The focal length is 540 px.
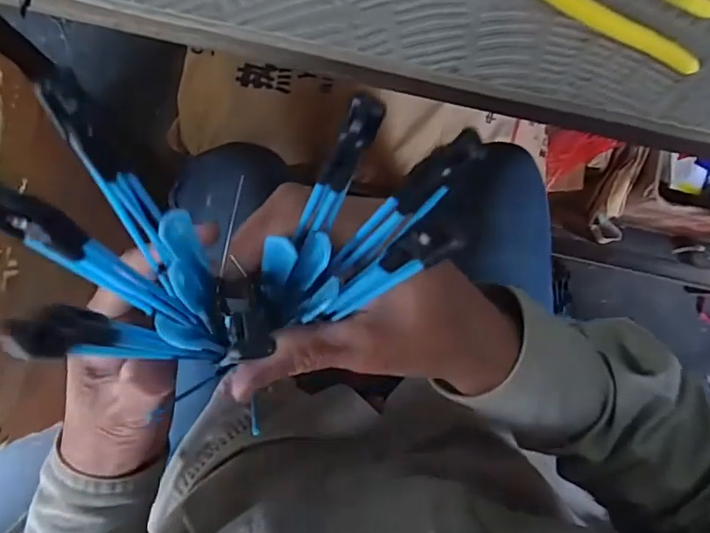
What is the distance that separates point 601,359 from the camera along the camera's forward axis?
10.91 inches

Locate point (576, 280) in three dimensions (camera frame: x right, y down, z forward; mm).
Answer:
(440, 24, 1082)

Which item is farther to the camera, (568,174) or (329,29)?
(568,174)

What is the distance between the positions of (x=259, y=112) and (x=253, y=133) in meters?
0.035

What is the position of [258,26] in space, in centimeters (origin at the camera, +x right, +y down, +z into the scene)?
(-5.3, -13.3, 28.7)

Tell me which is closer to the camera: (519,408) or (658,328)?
(519,408)

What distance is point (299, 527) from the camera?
0.265 metres

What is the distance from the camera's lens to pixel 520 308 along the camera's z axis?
0.256 metres

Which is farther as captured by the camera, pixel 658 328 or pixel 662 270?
pixel 658 328

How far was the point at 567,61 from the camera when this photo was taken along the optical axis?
307 mm

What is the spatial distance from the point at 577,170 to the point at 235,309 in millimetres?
883

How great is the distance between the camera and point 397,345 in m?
0.217

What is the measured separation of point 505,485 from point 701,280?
76.5 cm

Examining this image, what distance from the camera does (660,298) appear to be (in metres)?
1.076

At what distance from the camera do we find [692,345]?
1.034 m

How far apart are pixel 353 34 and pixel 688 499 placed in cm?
29.6

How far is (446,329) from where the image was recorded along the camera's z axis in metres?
0.221

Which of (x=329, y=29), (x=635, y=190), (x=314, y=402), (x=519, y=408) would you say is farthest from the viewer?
(x=635, y=190)

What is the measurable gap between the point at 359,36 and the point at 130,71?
71.1 cm

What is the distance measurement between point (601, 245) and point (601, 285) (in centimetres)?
16.3

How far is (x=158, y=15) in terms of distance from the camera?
28.1 centimetres

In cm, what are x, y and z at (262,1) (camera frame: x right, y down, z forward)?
(-5.2, -14.7, 28.8)

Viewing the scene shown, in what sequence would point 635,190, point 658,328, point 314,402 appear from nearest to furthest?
point 314,402
point 635,190
point 658,328
